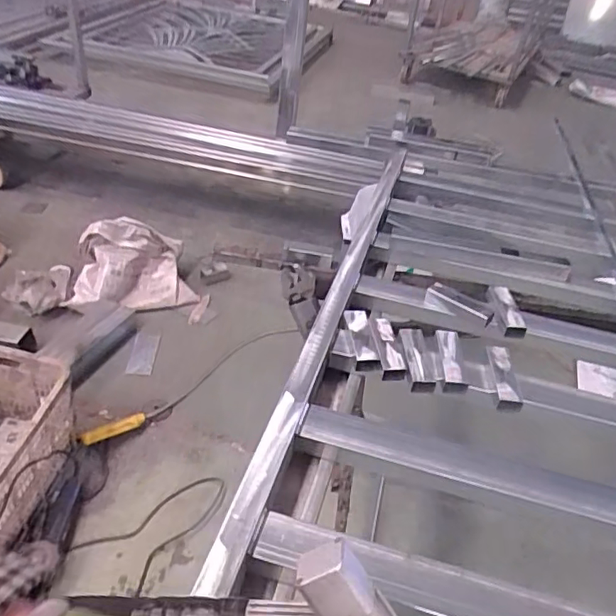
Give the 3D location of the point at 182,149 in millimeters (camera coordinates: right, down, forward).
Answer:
(-520, -661, 2390)

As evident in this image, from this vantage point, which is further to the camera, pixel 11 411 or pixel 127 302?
pixel 127 302

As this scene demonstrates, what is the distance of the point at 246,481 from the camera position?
21.96 inches

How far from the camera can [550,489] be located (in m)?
0.591

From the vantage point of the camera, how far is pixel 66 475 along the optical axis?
148.4 centimetres

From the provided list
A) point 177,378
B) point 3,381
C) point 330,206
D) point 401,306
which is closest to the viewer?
point 401,306

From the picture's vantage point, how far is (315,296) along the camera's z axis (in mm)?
1027

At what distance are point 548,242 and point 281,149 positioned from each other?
1.581 meters

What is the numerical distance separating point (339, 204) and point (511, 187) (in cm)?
118.0

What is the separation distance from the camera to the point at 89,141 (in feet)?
8.015

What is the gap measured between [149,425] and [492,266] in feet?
3.623

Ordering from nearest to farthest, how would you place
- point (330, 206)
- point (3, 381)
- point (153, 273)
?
point (3, 381) → point (153, 273) → point (330, 206)

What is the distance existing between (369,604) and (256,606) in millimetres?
84

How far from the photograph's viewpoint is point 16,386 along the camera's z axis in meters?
1.483

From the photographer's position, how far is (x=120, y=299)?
6.538 ft

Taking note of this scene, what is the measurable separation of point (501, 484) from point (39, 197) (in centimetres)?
240.5

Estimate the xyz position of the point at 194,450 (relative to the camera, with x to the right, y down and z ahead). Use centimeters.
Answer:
(-31.9, 40.1, 160.3)

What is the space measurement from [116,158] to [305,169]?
809mm

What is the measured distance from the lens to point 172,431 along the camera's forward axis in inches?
65.01

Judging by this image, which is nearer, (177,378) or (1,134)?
(177,378)

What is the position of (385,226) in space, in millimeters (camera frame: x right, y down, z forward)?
(137, -144, 997)

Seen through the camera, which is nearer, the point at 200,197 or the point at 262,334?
the point at 262,334

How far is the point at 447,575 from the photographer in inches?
20.13
